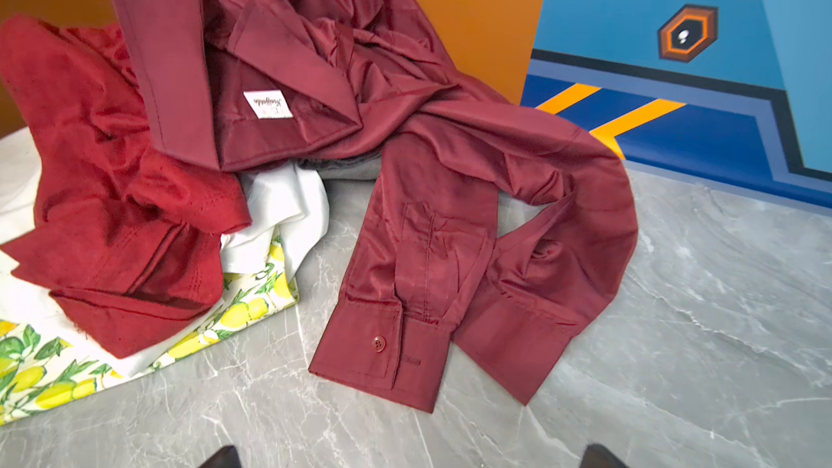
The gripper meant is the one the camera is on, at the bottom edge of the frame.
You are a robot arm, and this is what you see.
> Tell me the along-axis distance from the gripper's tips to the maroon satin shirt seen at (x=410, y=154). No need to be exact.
Approximately 26 cm.
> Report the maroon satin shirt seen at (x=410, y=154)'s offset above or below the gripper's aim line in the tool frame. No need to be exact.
Up 3 cm.
